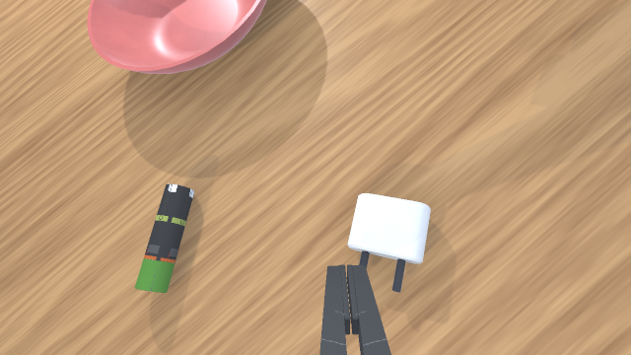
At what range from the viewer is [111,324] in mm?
214

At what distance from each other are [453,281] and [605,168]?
0.099m

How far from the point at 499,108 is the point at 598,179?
0.202 feet

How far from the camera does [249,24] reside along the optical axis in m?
0.229

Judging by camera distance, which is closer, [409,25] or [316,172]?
[316,172]

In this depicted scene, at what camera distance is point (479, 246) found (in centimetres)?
17.9

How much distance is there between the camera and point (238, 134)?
0.239m

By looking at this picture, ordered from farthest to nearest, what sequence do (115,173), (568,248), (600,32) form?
(115,173) > (600,32) > (568,248)

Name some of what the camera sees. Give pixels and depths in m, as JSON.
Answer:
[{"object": "bowl", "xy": [169, 32], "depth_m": 0.285}, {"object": "charger", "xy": [389, 231], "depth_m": 0.175}, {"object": "battery", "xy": [165, 239], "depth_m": 0.206}]

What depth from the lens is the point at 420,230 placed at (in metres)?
0.173

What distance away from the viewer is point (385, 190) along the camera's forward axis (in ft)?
0.658

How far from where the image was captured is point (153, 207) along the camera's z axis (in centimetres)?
23.6

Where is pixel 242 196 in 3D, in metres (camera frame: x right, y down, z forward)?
(-0.048, 0.013, 0.222)

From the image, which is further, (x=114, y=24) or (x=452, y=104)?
(x=114, y=24)

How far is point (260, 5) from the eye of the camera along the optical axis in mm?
227

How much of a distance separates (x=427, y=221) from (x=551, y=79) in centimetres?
11.5

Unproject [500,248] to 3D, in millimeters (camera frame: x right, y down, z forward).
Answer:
(96, 37, 176)

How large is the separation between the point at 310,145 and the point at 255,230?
0.064 m
